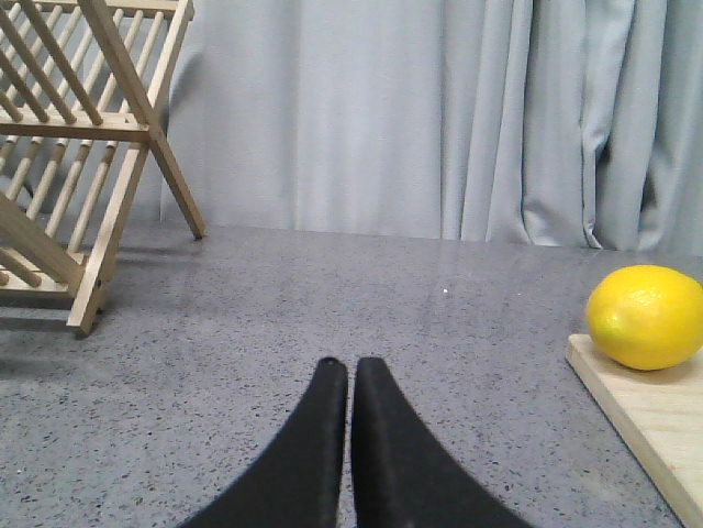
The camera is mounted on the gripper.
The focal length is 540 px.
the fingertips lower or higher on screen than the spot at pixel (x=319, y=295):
lower
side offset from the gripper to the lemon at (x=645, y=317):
18 cm to the right
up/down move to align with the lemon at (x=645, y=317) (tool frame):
8 cm down
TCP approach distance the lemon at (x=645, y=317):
19 cm
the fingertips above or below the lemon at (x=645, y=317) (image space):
below
